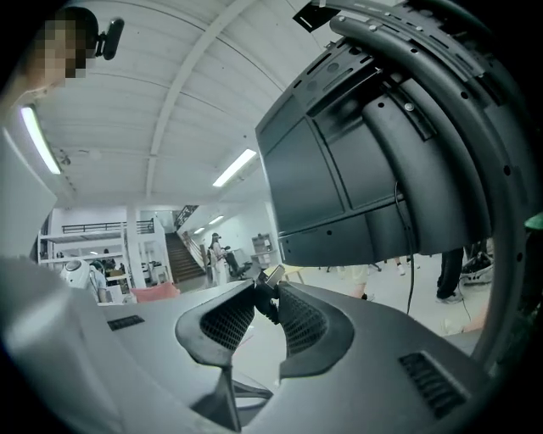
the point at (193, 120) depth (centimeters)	137.5
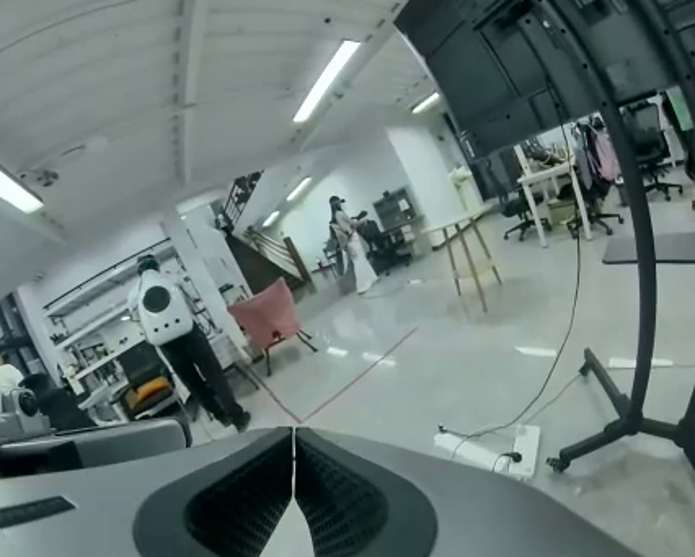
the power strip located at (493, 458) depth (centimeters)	75.1
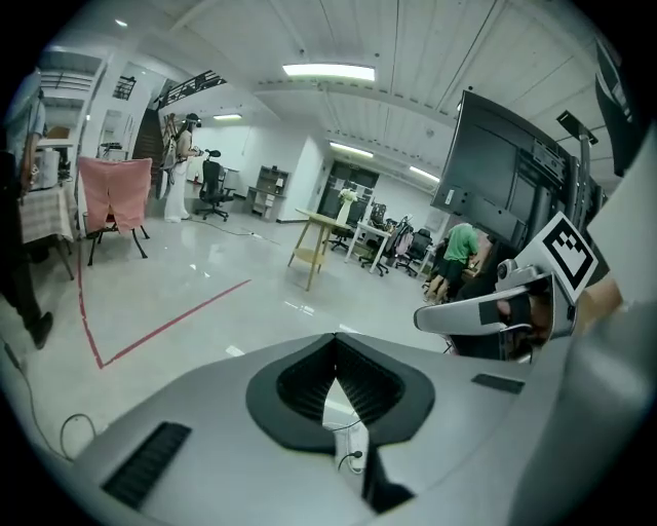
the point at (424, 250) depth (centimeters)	373.2
